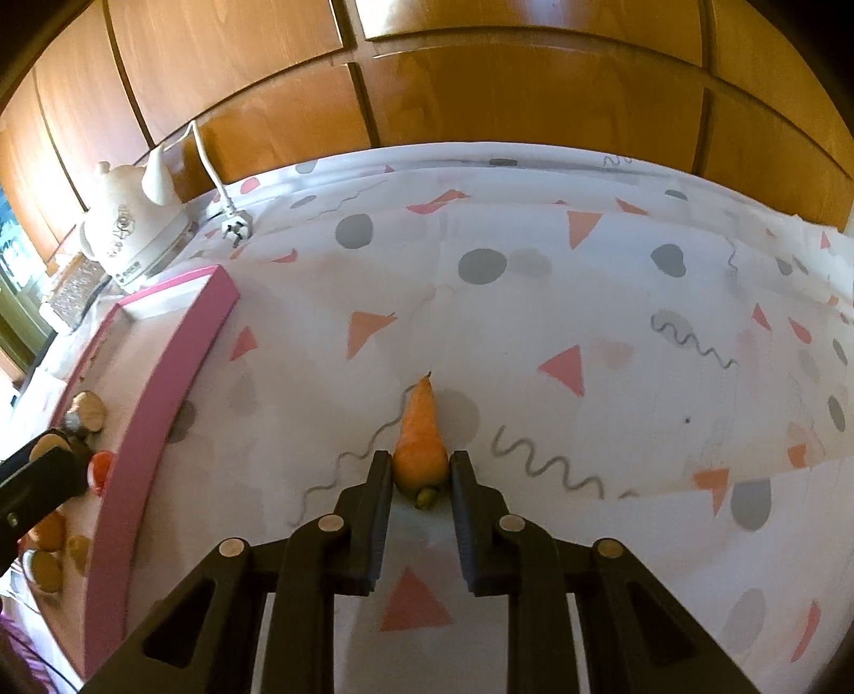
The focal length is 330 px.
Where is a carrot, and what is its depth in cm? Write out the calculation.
Location: (419, 461)
Edge pixels: (395, 447), (440, 438)
Apparent size = sqrt((440 - 395)^2 + (447 - 438)^2) = 46 px
Physical size ≈ 1.7 cm
Distance = focal length * physical size / apparent size = 330 * 1.7 / 46 = 12.2 cm
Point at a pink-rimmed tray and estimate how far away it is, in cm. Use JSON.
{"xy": [143, 357], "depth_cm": 20.0}
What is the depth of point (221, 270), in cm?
19.3
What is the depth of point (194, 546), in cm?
11.2
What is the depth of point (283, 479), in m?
0.130
